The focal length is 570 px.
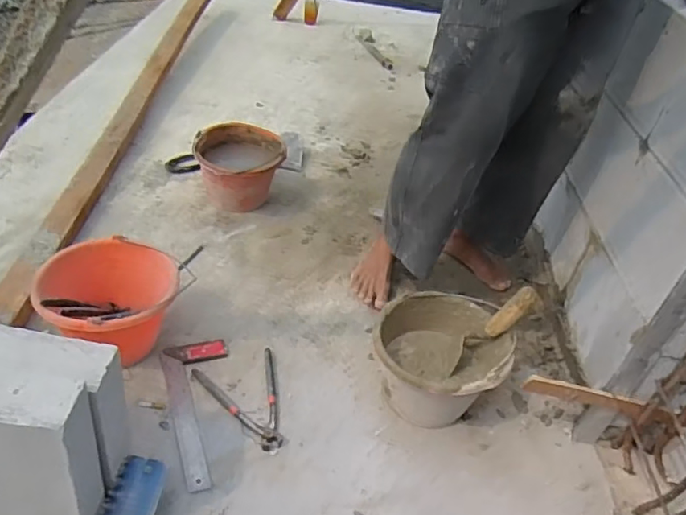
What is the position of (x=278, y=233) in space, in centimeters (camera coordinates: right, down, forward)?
(-16.1, -5.9, 141.0)

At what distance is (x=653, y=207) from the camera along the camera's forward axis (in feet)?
3.353

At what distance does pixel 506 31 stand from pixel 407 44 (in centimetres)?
175.9

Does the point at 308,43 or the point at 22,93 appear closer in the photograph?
the point at 22,93

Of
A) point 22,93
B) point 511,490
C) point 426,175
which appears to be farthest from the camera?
point 426,175

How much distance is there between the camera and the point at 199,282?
123.4 centimetres

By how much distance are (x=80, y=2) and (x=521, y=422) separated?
96.6 centimetres

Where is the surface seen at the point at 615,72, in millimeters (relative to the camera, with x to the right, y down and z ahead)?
(528, -360, 1165)

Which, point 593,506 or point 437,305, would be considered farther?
point 437,305

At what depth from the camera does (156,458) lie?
0.894 m

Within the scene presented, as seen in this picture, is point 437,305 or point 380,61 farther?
point 380,61

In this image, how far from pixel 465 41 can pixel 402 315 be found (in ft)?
1.630

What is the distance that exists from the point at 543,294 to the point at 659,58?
0.533 metres

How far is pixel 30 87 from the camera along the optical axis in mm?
619

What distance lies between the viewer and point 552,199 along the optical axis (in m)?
1.400

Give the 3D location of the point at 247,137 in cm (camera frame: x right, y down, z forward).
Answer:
(-25.5, -31.8, 149.8)

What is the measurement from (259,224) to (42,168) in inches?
24.10

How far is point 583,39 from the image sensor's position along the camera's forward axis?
1012 mm

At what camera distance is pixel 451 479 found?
971 millimetres

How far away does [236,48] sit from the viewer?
2233 millimetres

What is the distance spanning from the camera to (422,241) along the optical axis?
116.2 cm

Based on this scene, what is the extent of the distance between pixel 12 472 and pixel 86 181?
0.847 m

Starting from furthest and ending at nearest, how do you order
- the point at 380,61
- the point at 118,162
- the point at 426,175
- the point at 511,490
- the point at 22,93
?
the point at 380,61
the point at 118,162
the point at 426,175
the point at 511,490
the point at 22,93
